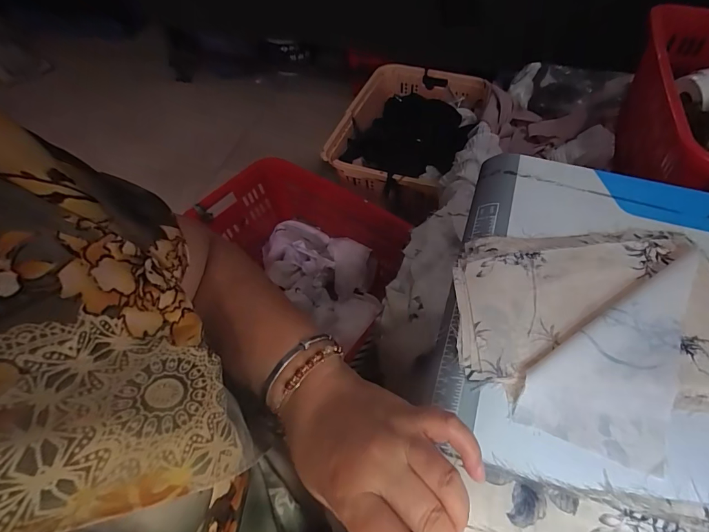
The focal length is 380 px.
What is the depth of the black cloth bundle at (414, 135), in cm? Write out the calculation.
Edges: (348, 139), (468, 139)
Actual span ≈ 40.9 cm
Span in the image = 468 - 348 = 120 px
Distance from the camera = focal length · actual span / span in the image = 380 · 40.9 / 120 = 129.5 cm
